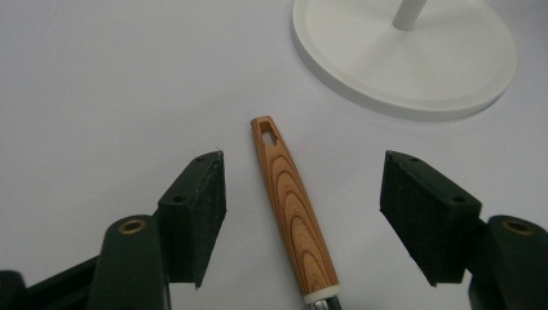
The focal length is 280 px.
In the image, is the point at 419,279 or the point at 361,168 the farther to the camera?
the point at 361,168

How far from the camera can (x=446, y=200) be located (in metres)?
0.071

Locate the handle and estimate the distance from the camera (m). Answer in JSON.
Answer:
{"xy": [292, 208], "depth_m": 0.155}

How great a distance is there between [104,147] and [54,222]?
0.053 m

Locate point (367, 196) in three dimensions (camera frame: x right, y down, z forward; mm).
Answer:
(61, 27, 183)

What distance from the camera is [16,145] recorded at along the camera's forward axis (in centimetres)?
18.6

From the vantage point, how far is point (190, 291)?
5.86 inches

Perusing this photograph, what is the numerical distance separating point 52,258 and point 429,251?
18.4cm

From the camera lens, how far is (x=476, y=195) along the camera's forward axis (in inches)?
7.41

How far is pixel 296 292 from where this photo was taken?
15.2 cm

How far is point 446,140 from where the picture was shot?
21.0 centimetres

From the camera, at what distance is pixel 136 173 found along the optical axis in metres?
0.181

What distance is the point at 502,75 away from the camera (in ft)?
0.785

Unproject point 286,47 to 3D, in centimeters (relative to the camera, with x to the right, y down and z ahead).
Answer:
(1.1, -9.7, 25.0)

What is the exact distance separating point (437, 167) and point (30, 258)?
0.257 metres

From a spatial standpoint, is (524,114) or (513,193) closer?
(513,193)

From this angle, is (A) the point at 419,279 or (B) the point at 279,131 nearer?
(A) the point at 419,279

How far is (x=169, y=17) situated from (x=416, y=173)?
0.262 metres
